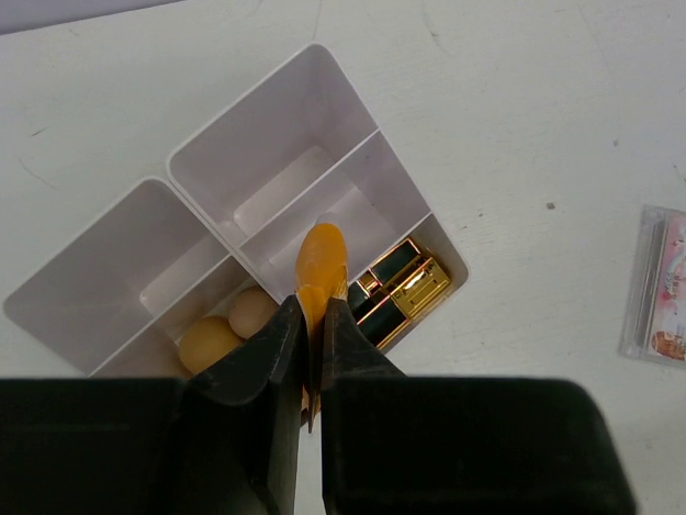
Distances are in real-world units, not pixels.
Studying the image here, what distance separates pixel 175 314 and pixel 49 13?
269 millimetres

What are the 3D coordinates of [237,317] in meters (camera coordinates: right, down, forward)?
(-0.066, 0.038, 0.270)

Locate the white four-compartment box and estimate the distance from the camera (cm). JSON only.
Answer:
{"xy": [244, 101], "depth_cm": 19.6}

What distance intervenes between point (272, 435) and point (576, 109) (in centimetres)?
36.5

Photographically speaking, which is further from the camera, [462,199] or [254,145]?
[462,199]

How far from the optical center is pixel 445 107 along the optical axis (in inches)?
13.24

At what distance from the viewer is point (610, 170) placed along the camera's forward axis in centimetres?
33.9

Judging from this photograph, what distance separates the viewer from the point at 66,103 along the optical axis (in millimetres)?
325

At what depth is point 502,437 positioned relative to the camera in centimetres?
3.1

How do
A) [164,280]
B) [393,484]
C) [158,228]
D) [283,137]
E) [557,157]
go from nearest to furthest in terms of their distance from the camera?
[393,484]
[158,228]
[283,137]
[164,280]
[557,157]

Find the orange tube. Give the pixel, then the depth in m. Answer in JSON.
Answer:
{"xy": [321, 260], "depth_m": 0.163}

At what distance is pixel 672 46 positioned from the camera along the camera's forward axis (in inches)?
13.65

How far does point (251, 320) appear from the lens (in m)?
0.268

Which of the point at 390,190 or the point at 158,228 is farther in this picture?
the point at 390,190

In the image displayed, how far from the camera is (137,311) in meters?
0.306

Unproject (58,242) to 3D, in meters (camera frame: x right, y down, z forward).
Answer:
(-0.216, -0.012, 0.320)

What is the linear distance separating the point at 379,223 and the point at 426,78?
0.121 meters

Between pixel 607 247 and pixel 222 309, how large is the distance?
29.5 centimetres

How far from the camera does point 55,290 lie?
0.204 m
